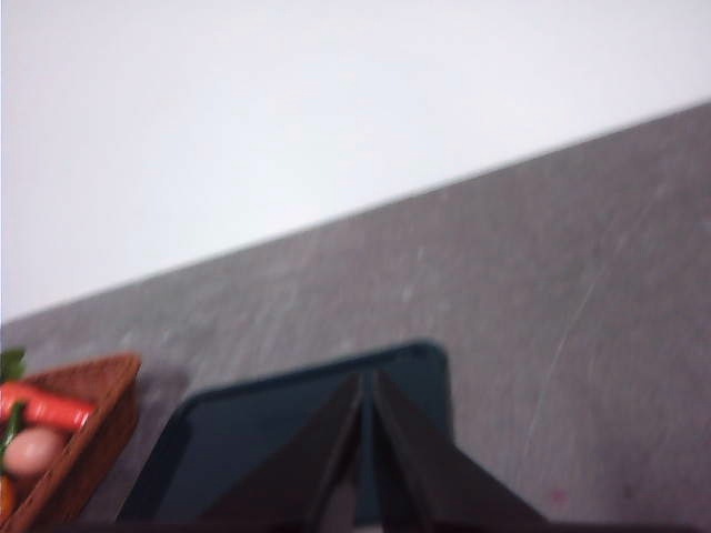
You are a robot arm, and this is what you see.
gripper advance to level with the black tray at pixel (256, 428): 25 cm
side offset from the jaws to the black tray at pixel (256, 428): 9 cm left
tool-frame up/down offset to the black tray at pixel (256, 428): 21 cm down
